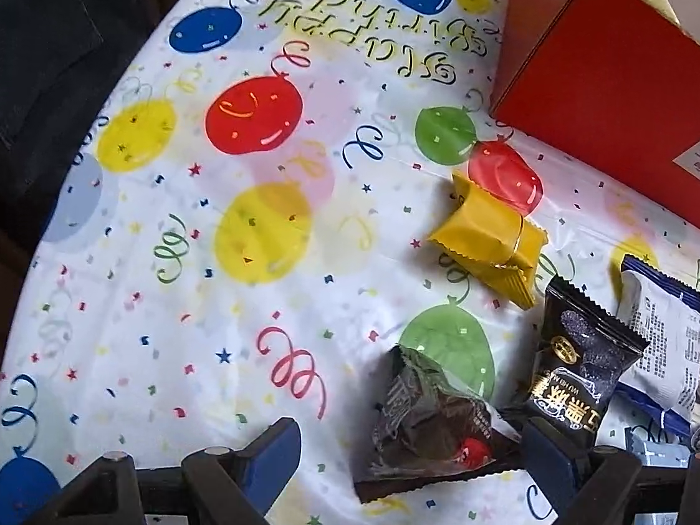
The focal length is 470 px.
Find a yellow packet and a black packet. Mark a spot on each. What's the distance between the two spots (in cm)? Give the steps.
Yellow packet: at (489, 239), depth ≈ 18.8 cm
Black packet: at (583, 367), depth ≈ 17.5 cm
Gap across the image ≈ 6.3 cm
Depth gap = 18.8 - 17.5 = 1.3 cm
Straight-line distance = √(gap across the image² + depth gap²) = √(6.3² + 1.3²) = 6.4 cm
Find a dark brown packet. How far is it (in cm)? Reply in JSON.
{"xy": [430, 429], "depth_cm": 14.1}
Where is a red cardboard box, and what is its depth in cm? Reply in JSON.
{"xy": [661, 124], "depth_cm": 20.2}
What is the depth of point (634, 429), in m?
0.21
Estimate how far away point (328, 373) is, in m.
0.17
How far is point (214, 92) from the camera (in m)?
0.20
